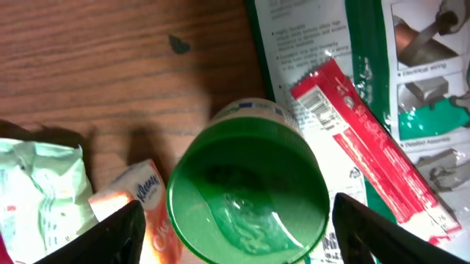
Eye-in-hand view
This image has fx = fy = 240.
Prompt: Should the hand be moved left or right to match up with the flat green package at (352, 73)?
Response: Right.

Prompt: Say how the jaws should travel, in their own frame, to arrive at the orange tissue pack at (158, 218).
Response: Left 4.8 cm, down 4.6 cm and forward 4.5 cm.

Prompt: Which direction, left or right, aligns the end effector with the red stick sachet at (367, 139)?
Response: Right.

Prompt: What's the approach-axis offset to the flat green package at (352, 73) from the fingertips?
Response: 7.6 cm.

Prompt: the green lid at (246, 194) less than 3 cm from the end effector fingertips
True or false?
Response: True.

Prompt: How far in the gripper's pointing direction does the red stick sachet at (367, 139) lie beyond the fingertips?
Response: 6.2 cm.

